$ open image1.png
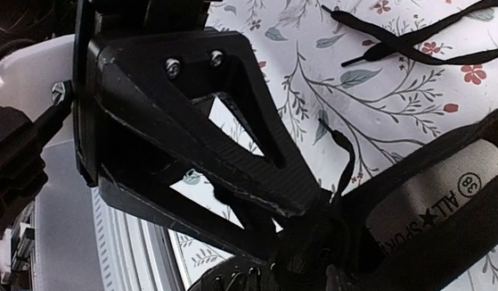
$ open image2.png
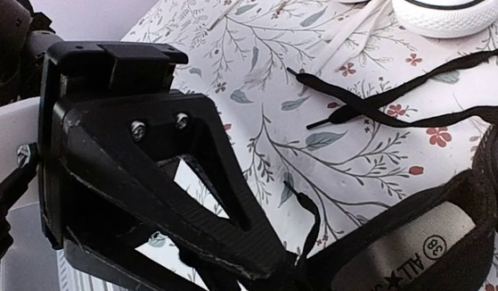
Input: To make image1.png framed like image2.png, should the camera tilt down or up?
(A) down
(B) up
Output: B
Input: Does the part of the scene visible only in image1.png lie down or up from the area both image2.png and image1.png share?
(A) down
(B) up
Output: A
